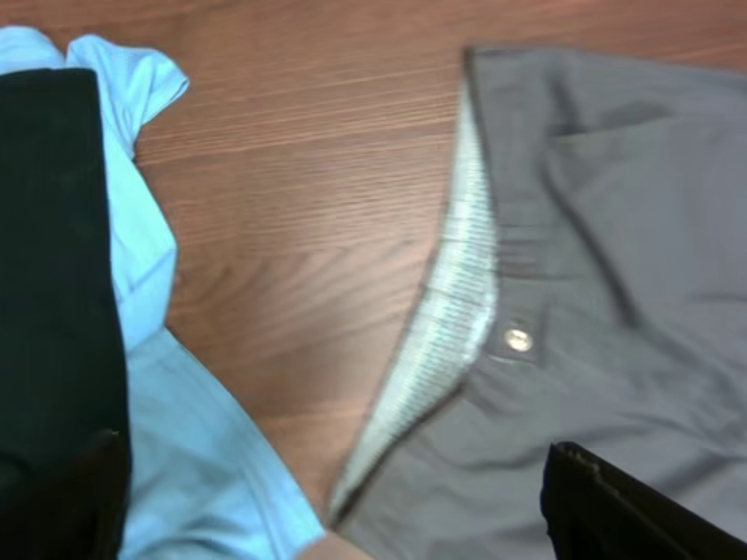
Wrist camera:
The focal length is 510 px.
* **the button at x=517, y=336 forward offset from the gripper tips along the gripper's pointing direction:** 27.9 centimeters
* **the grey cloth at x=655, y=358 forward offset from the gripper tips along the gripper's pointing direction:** 27.6 centimeters
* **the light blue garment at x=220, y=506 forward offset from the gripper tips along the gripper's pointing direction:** 20.0 centimeters
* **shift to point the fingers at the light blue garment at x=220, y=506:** Left by 9.1 centimeters, then down by 25.4 centimeters
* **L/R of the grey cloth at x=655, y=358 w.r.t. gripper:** Right
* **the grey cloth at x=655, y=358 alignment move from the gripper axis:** Right by 26.4 centimeters, then down by 16.9 centimeters
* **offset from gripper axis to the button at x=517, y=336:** Right by 14.6 centimeters, then down by 15.0 centimeters
